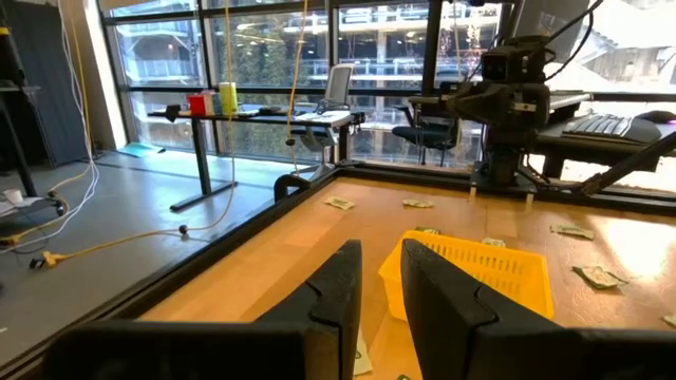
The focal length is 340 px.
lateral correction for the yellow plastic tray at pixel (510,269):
right
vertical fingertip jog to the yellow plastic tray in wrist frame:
16cm down
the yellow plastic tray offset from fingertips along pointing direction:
23cm
